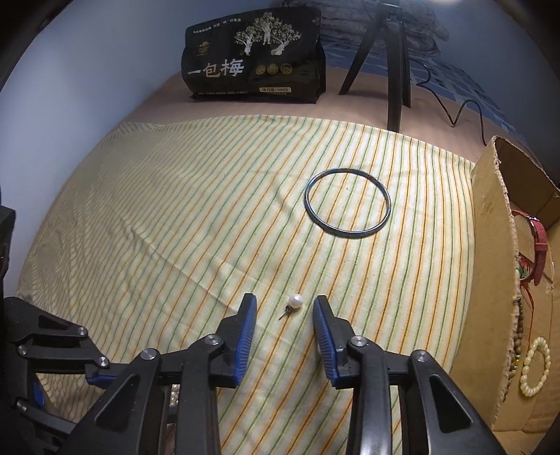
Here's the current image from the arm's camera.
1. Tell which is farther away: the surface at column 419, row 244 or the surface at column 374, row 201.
the surface at column 374, row 201
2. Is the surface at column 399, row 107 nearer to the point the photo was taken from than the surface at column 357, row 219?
nope
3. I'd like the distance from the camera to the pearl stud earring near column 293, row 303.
5.0 in
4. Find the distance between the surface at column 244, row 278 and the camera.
5.5 in
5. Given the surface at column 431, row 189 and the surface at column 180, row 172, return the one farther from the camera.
the surface at column 180, row 172
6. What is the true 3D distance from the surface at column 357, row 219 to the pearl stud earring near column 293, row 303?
3.0 in
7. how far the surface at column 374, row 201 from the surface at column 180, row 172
7.6 in
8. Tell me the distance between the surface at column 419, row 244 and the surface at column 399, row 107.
7.1 in
